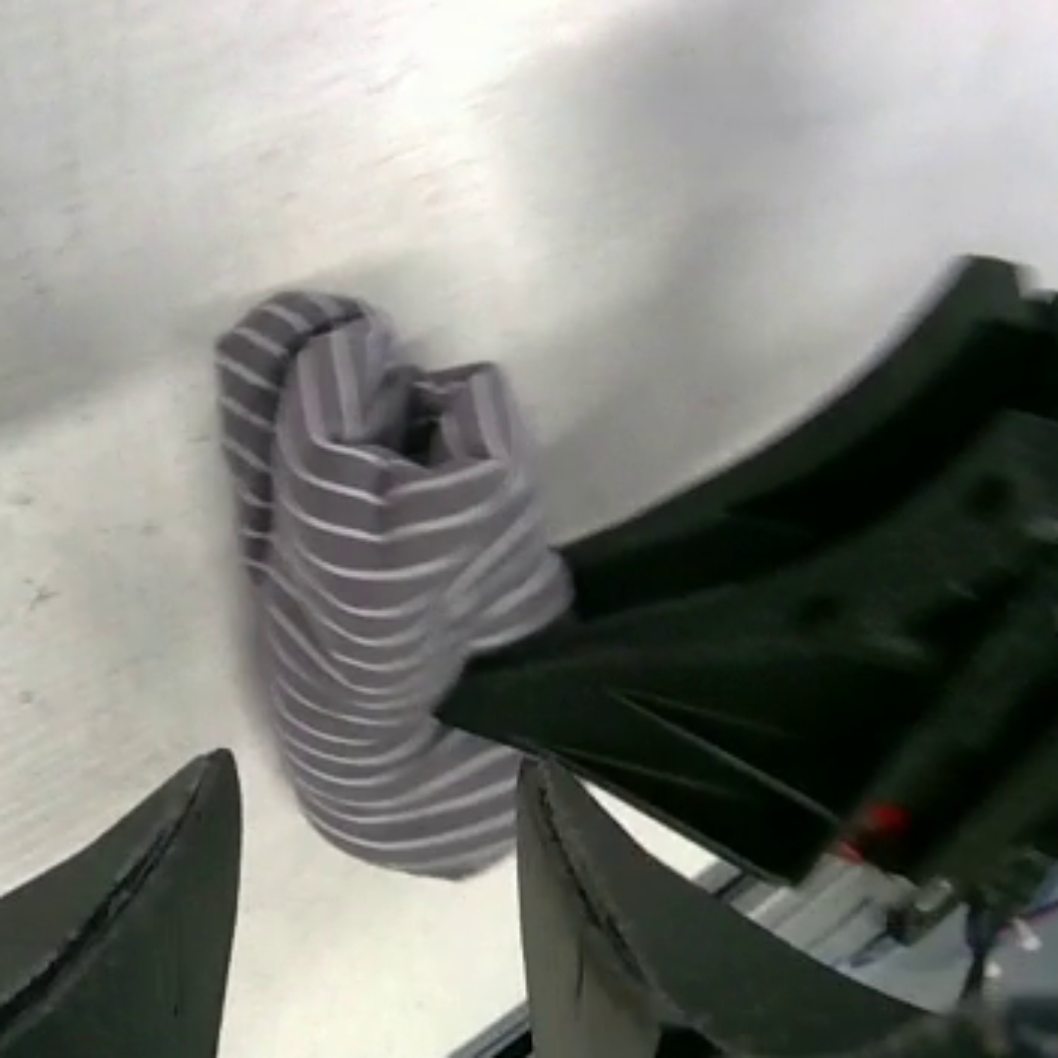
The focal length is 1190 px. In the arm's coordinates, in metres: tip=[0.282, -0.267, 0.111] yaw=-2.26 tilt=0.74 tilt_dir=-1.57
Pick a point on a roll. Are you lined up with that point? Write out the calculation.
Roll: at (386, 611)
Going straight down, the gripper lands at: (101, 546)
Error right in the picture: about 0.034 m
Error up in the picture: about -0.005 m
Picture right, in the arm's axes = (cos(yaw), sin(yaw)) = (cos(-2.26), sin(-2.26)) = (-0.636, -0.772)
Picture up, in the arm's axes = (-sin(yaw), cos(yaw)) = (0.772, -0.636)
Move = error right * picture right + error up * picture up = 0.034 * (-0.636, -0.772) + (-0.005) * (0.772, -0.636) = (-0.025, -0.023) m
Goal = tip + move = (0.282, -0.267) + (-0.025, -0.023) = (0.257, -0.290) m
Length of the move = sqrt((-0.025)^2 + (-0.023)^2) = 0.034 m
Lined up (within 0.02 m)? 0.034 >= 0.02, so no
